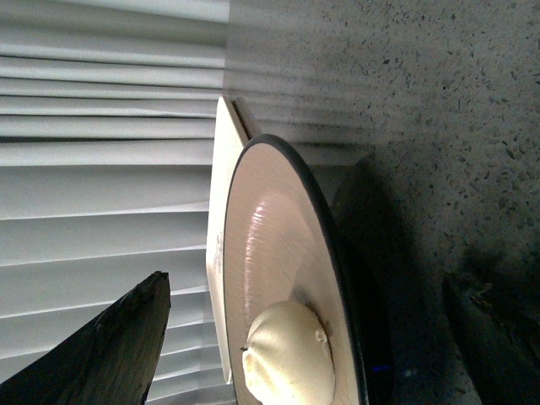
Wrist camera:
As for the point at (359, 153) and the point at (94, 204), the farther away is the point at (94, 204).
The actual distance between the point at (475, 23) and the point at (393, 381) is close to 144 millimetres.
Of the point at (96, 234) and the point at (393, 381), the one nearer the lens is the point at (393, 381).
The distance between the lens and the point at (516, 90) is 94 millimetres.
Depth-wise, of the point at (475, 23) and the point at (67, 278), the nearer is the point at (475, 23).
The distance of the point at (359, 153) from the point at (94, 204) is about 595 millimetres.
